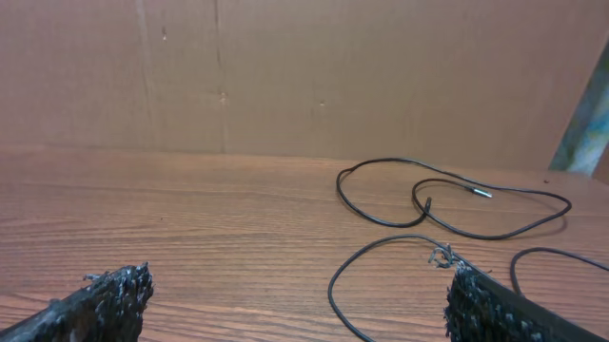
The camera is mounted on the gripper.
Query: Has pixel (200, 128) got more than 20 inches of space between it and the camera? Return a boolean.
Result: true
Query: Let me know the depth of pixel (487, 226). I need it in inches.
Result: 17.3
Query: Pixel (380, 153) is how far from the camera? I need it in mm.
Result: 628
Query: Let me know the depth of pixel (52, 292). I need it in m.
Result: 0.305
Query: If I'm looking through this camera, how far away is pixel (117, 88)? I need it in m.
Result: 0.594
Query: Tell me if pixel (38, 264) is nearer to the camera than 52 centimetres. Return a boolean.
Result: true
